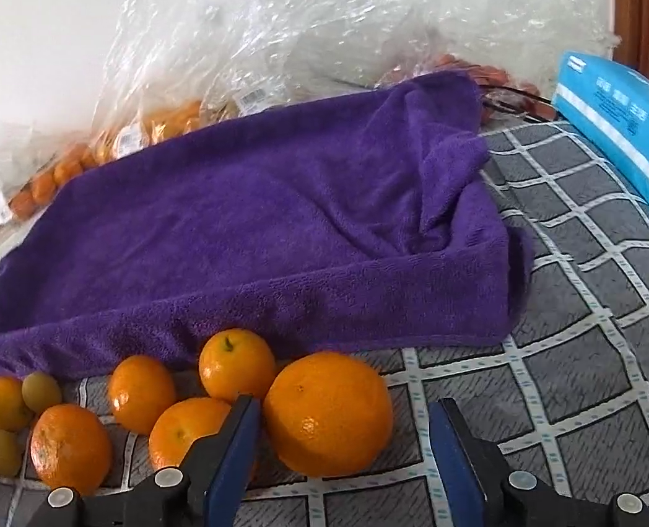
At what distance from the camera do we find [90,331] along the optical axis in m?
0.15

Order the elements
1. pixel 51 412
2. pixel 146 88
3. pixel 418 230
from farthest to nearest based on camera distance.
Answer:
pixel 146 88, pixel 418 230, pixel 51 412

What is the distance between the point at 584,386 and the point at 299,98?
0.31m

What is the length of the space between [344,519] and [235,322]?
0.276ft

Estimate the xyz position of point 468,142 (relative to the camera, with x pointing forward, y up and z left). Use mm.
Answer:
(167, 59, -67)

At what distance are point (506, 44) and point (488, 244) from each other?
1.024 feet

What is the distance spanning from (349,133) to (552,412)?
239 millimetres

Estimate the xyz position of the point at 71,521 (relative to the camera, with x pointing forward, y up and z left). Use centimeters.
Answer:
(5.0, -4.9, 5.2)

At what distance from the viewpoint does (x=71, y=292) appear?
0.23 meters

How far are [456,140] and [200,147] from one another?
21.4 centimetres

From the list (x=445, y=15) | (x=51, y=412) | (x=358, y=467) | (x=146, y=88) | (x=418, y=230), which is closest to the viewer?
(x=358, y=467)

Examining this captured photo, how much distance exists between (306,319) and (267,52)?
27.2 cm

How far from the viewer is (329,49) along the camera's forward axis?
296 millimetres

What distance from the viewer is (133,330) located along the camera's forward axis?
0.494 feet

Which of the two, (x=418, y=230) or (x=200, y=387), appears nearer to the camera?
(x=200, y=387)

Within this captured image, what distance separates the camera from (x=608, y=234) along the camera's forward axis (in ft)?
0.53

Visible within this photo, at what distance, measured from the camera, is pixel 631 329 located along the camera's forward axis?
121 millimetres

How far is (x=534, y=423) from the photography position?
11.1 centimetres

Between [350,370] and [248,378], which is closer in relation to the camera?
[350,370]

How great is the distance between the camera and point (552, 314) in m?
0.14

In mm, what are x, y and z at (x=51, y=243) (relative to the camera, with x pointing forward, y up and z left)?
(264, 24, 232)

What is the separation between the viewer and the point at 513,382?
0.13m
